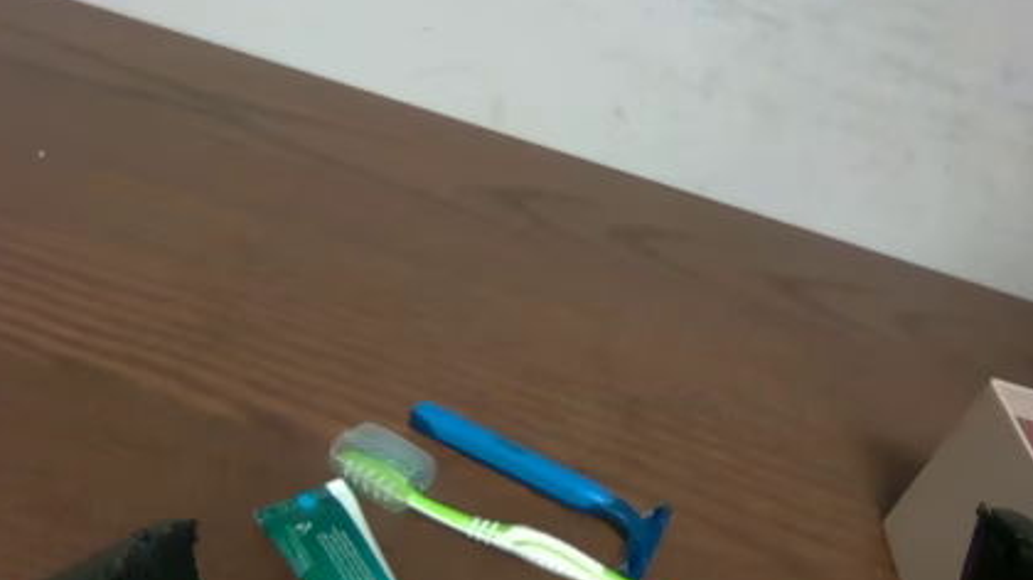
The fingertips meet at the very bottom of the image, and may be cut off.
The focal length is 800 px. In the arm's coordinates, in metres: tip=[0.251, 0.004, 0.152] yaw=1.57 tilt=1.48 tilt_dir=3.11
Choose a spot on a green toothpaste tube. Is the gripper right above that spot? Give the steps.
Green toothpaste tube: pixel (318, 529)
Where the gripper would land: below the image
Gap right in the image ≈ -0.036 m
Gap up in the image ≈ 0.120 m
Image right, in the arm's axes = (cos(yaw), sin(yaw)) = (cos(1.57), sin(1.57)) = (0.001, 1.000)
Image up, in the arm's axes = (-sin(yaw), cos(yaw)) = (-1.000, 0.001)
Move = gap right × image right + gap up × image up = -0.036 × (0.001, 1.000) + 0.120 × (-1.000, 0.001) = (-0.120, -0.036) m
New position = tip + move = (0.251, 0.004) + (-0.120, -0.036) = (0.131, -0.032) m
Distance to move = √((-0.120)² + (-0.036)²) = 0.125 m
Lined up (within 0.02 m)? 0.125 ≥ 0.02, so no
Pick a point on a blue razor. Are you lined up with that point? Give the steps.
Blue razor: pixel (443, 423)
Where the gripper would land: below the image
Gap right in the image ≈ -0.002 m
Gap up in the image ≈ 0.183 m
Image right, in the arm's axes = (cos(yaw), sin(yaw)) = (cos(1.57), sin(1.57)) = (0.001, 1.000)
Image up, in the arm's axes = (-sin(yaw), cos(yaw)) = (-1.000, 0.001)
Move = gap right × image right + gap up × image up = -0.002 × (0.001, 1.000) + 0.183 × (-1.000, 0.001) = (-0.183, -0.002) m
New position = tip + move = (0.251, 0.004) + (-0.183, -0.002) = (0.068, 0.002) m
Distance to move = √((-0.183)² + (-0.002)²) = 0.183 m
Lined up (within 0.02 m)? 0.183 ≥ 0.02, so no
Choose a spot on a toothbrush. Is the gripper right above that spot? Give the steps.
Toothbrush: pixel (372, 473)
Where the gripper would land: below the image
Gap right in the image ≈ -0.024 m
Gap up in the image ≈ 0.148 m
Image right, in the arm's axes = (cos(yaw), sin(yaw)) = (cos(1.57), sin(1.57)) = (0.001, 1.000)
Image up, in the arm's axes = (-sin(yaw), cos(yaw)) = (-1.000, 0.001)
Move = gap right × image right + gap up × image up = -0.024 × (0.001, 1.000) + 0.148 × (-1.000, 0.001) = (-0.148, -0.024) m
New position = tip + move = (0.251, 0.004) + (-0.148, -0.024) = (0.103, -0.020) m
Distance to move = √((-0.148)² + (-0.024)²) = 0.150 m
Lined up (within 0.02 m)? 0.150 ≥ 0.02, so no
